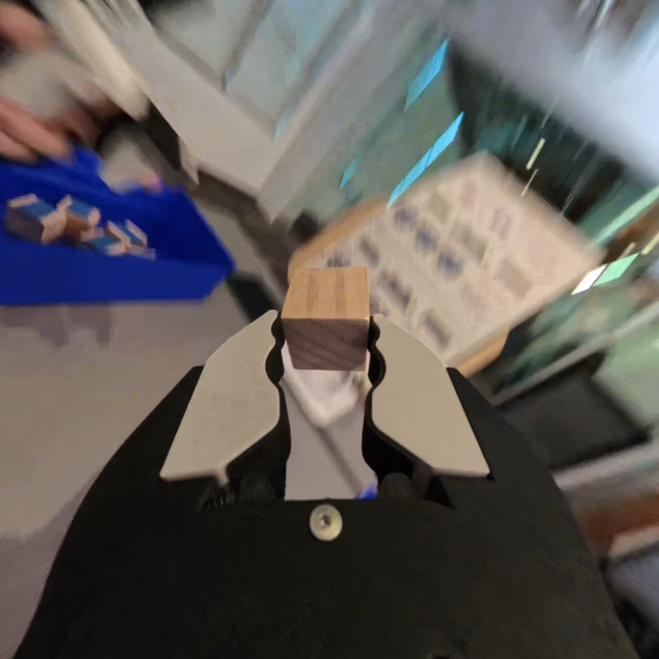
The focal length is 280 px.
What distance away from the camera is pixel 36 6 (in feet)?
0.424

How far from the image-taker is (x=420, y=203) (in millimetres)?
486

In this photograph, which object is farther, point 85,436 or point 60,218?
point 60,218

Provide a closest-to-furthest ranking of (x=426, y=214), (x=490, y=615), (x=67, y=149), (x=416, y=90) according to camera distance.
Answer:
(x=490, y=615) → (x=67, y=149) → (x=426, y=214) → (x=416, y=90)

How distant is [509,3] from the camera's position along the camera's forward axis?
2.263 m

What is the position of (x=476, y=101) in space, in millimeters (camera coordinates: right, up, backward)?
(1958, 3043, -3689)

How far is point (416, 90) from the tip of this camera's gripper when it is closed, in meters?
4.926

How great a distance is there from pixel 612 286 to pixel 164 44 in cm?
552.3

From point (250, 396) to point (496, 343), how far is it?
41.4 cm

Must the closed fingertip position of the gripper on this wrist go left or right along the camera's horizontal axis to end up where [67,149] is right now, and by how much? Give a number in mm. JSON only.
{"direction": "left", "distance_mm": 180}

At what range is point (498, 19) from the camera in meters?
2.303

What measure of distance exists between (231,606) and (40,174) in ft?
1.834

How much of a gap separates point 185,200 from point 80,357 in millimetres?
329

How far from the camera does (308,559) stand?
4.6cm

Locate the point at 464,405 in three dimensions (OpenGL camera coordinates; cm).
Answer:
(3.9, -2.2, -7.9)

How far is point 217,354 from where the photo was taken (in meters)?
0.100

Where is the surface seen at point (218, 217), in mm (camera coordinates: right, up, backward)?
(-308, 311, -768)

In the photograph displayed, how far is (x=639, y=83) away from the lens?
188.6 cm

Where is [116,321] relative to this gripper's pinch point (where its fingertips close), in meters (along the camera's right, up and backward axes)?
(-0.283, 0.005, -0.223)

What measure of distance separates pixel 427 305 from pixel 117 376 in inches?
16.82

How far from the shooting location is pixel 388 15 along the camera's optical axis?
8.626ft

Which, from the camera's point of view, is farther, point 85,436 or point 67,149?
point 85,436

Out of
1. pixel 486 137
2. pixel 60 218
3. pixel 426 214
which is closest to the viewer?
pixel 60 218

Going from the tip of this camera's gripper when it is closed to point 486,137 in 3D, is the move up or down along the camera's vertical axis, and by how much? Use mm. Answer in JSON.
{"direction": "up", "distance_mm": 2865}

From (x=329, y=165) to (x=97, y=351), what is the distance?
369.2 cm

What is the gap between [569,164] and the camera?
129.38 inches

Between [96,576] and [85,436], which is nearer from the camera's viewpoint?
[96,576]
